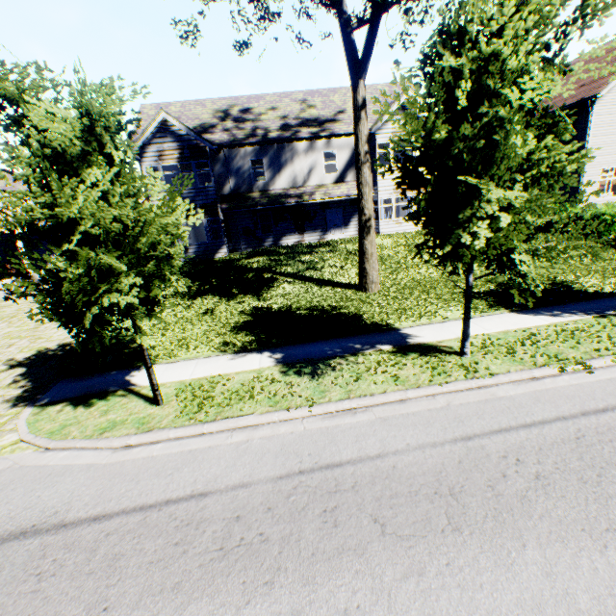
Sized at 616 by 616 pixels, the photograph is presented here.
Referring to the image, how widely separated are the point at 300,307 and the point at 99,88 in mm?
8425

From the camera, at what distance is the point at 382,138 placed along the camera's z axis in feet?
66.6

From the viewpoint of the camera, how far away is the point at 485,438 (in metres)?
4.92

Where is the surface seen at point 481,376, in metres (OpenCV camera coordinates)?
(3.56, 1.41, 6.30)

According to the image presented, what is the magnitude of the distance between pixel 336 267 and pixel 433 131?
1088 cm

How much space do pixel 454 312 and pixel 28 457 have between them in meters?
11.2

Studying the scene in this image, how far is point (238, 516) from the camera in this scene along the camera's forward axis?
161 inches

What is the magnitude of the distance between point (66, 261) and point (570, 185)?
9127 millimetres

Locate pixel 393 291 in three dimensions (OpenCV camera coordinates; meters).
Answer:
(3.37, -0.67, 12.19)

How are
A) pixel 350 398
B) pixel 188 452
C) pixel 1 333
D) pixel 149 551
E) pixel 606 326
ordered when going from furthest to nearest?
1. pixel 1 333
2. pixel 606 326
3. pixel 350 398
4. pixel 188 452
5. pixel 149 551

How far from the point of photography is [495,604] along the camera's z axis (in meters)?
2.92

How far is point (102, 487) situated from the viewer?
484cm

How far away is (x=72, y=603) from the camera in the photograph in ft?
11.0

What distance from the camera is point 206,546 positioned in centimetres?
377

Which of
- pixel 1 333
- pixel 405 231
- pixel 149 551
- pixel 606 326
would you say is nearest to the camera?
pixel 149 551

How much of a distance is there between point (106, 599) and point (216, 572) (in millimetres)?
1170

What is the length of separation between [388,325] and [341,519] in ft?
21.2

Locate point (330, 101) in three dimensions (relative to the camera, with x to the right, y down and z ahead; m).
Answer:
(1.71, -15.65, 23.34)

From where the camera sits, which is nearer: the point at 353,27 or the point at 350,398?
the point at 350,398

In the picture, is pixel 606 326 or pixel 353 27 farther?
pixel 353 27

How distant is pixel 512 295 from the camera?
1085 cm

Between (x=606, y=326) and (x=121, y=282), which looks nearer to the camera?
(x=121, y=282)

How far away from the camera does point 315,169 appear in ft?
70.3
